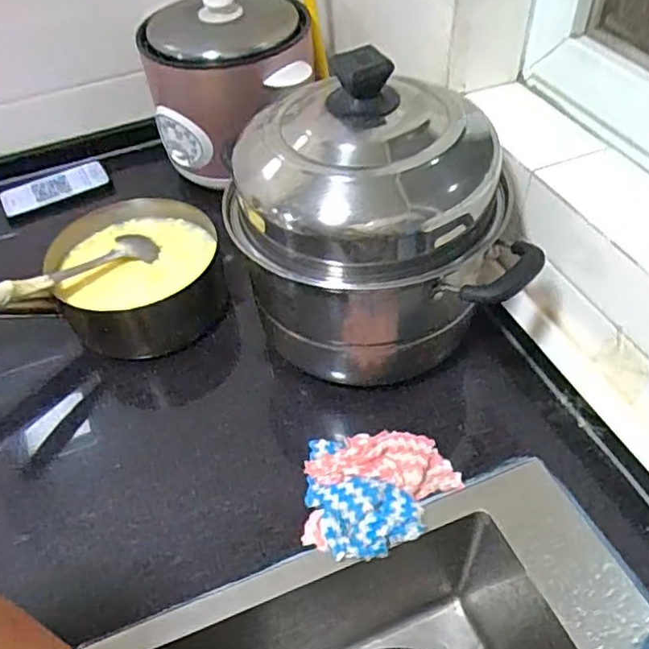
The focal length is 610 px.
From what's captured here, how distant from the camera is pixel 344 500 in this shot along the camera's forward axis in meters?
0.526

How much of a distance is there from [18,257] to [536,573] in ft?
3.147

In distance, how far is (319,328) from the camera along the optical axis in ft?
1.967

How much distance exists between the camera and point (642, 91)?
0.698m

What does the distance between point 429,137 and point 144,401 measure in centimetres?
46.3

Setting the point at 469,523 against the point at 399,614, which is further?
the point at 399,614

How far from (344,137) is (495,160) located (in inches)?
5.20

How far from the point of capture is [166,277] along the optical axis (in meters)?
0.739

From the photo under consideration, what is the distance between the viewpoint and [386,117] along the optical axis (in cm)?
54.7

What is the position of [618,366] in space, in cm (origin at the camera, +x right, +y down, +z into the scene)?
(27.0, 4.0, 55.7)

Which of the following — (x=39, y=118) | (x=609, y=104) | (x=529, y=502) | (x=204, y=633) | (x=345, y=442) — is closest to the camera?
(x=204, y=633)

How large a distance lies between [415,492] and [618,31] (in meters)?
0.494

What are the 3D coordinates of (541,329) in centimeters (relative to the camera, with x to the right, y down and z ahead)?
(22.2, 0.8, 62.6)

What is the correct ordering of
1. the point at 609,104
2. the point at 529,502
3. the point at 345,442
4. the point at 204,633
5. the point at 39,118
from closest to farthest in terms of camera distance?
1. the point at 204,633
2. the point at 529,502
3. the point at 345,442
4. the point at 609,104
5. the point at 39,118

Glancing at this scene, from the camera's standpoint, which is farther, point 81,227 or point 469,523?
point 81,227

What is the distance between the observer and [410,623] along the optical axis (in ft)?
2.111

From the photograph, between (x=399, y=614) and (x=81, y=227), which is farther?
(x=81, y=227)

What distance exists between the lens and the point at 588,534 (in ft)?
1.679

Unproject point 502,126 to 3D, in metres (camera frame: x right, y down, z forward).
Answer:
(0.211, -0.230, 0.758)

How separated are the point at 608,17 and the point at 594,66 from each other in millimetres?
62

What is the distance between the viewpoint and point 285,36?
2.773ft

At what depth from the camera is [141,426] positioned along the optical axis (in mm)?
776

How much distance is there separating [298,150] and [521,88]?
0.321 metres
